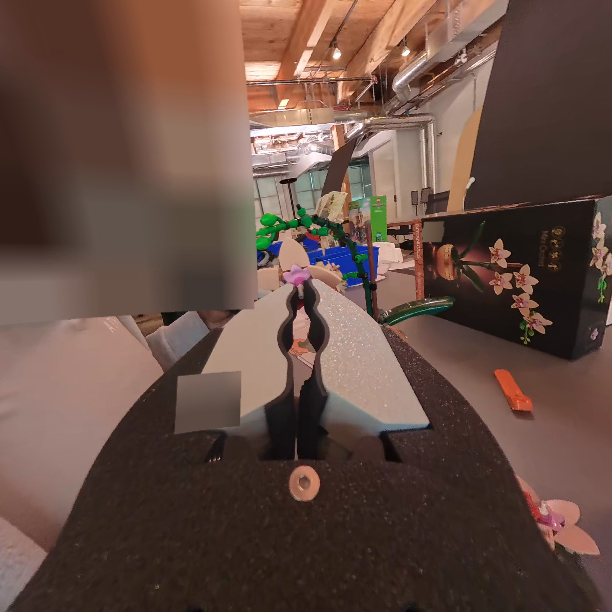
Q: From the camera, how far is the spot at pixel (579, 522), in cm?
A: 17.1 centimetres
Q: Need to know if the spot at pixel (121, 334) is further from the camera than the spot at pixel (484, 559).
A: yes
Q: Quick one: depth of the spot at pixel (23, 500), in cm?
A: 15.9 centimetres
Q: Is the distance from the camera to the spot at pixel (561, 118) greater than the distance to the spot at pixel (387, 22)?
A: no
